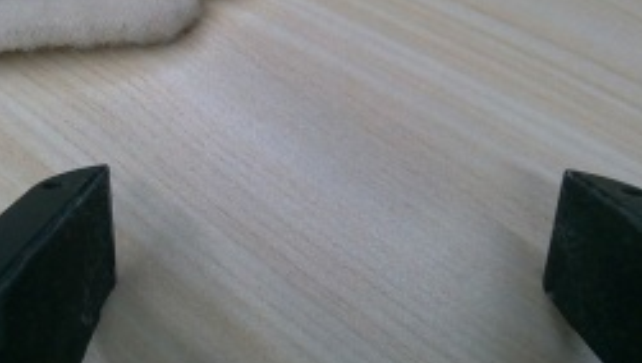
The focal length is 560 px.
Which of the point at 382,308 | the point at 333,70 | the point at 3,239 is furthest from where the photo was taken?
the point at 333,70

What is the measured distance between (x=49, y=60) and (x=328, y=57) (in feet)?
0.21

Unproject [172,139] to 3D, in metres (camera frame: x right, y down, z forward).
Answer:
(-0.031, -0.009, 0.115)

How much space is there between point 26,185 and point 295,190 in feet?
0.18

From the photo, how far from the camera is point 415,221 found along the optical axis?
0.11 m

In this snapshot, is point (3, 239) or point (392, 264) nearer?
point (3, 239)

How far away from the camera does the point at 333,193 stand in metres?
0.11

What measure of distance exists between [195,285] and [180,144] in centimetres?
3.0

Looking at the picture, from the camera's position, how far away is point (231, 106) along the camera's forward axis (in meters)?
0.12

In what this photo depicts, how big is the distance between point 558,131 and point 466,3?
1.55 inches

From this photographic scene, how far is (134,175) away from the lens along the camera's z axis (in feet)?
0.36

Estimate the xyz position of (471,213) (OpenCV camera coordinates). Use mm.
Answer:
(30, 6, 113)

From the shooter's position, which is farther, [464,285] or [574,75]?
[574,75]

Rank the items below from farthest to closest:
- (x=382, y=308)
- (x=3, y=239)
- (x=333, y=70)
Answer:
1. (x=333, y=70)
2. (x=382, y=308)
3. (x=3, y=239)

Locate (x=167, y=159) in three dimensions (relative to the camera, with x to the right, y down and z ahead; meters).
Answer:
(-0.032, -0.005, 0.113)

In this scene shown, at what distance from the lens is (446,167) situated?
0.12m

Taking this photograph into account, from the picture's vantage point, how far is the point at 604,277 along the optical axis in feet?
0.26

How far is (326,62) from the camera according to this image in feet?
0.42

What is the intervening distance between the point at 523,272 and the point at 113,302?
76 millimetres

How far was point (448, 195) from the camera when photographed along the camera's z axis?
11.5 centimetres

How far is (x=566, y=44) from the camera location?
135mm

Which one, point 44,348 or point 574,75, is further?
point 574,75
